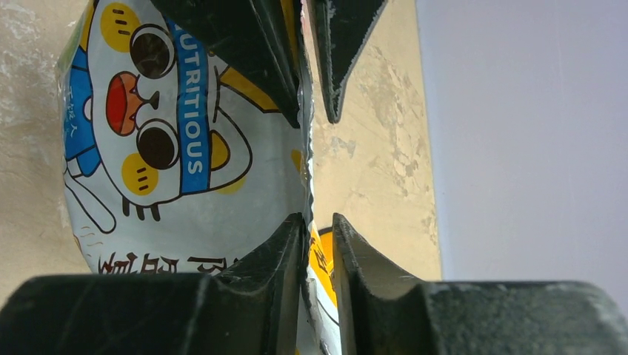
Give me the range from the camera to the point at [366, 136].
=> 22.3 inches
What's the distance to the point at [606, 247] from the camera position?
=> 20.5 inches
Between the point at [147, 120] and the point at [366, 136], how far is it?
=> 17.2 inches
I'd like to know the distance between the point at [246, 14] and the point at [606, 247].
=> 26.5 inches
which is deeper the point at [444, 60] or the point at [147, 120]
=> the point at [444, 60]
